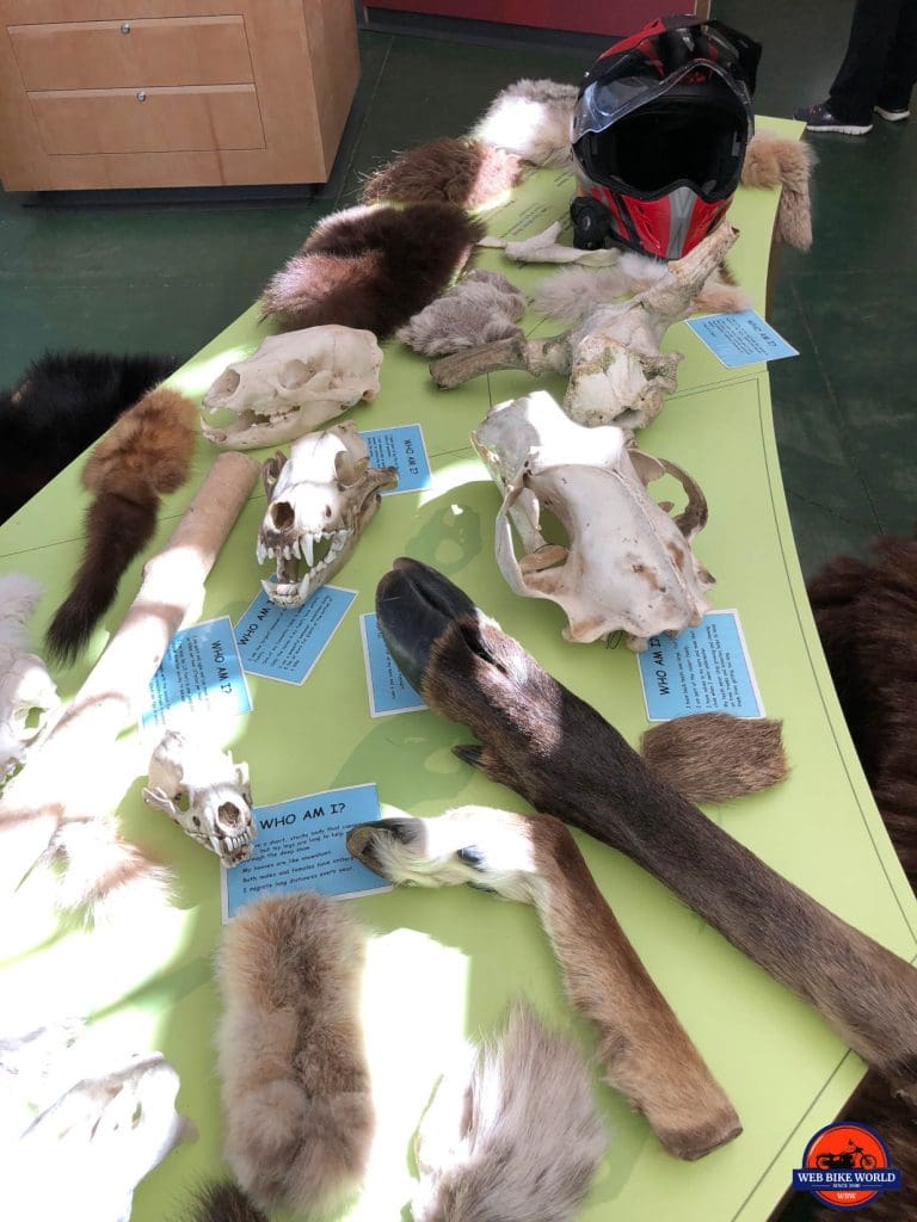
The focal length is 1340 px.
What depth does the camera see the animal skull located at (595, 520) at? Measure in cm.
132 centimetres.
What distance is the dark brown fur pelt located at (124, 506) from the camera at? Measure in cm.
Approximately 153 centimetres.
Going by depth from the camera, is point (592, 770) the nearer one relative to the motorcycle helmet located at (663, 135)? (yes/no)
Yes.
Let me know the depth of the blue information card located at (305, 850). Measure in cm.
Maybe 122 centimetres.
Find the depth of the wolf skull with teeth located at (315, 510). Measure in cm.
Roughly 140 centimetres.
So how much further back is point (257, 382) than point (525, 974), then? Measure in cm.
Depth difference is 43 centimetres.
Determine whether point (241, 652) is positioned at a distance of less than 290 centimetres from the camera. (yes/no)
Yes.
